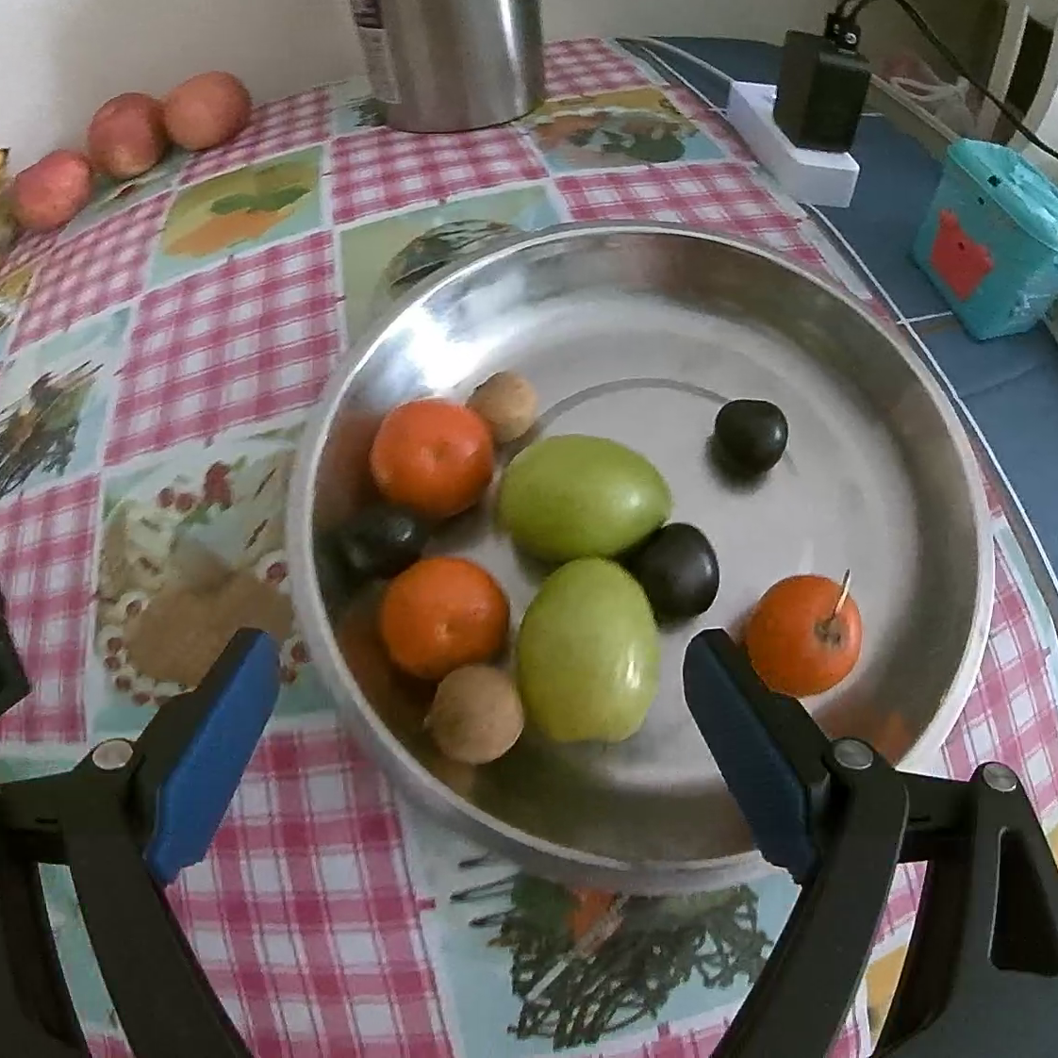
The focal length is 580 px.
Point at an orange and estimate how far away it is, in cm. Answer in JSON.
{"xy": [445, 613], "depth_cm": 15.2}
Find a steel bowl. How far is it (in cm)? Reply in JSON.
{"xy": [634, 327], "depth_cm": 22.6}
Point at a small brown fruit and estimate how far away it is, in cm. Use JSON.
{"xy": [471, 723], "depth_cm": 13.5}
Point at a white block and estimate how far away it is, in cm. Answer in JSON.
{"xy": [822, 178], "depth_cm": 25.3}
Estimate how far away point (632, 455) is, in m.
0.168
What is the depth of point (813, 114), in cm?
22.8
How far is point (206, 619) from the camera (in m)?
0.189
